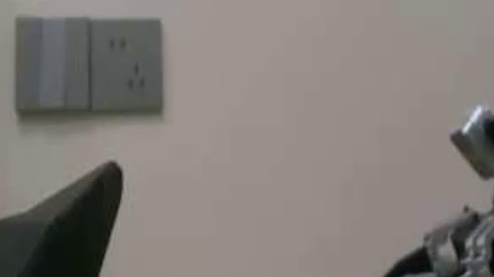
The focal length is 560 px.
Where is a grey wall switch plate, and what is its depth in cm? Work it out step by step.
Location: (126, 45)
Endpoints: (90, 66), (161, 66)
Apparent size = 161 - 90 = 71 px
Real size ~ 8.7 cm
Depth = focal length * real size / apparent size = 560 * 8.7 / 71 = 68.6 cm
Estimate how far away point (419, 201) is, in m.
0.747
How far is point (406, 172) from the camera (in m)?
0.749
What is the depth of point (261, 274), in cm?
70.5
